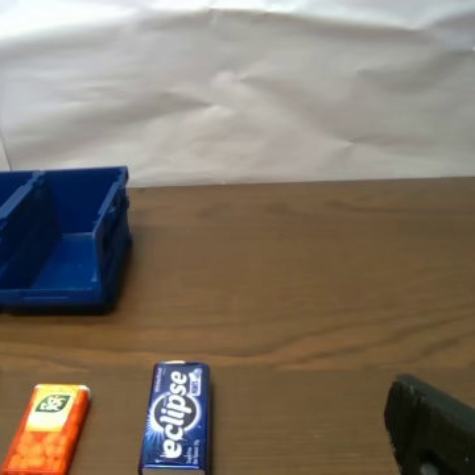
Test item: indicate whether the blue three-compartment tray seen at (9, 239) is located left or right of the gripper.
left

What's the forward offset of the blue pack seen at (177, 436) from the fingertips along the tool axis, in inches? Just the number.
3.6

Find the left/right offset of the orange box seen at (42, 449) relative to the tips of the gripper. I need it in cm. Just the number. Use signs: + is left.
8.6

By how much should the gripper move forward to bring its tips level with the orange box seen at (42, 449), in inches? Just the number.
3.6

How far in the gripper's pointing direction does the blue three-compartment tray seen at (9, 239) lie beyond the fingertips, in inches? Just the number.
10.5

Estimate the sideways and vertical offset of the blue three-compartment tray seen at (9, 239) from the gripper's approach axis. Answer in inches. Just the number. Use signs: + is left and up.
[6.4, -4.3]

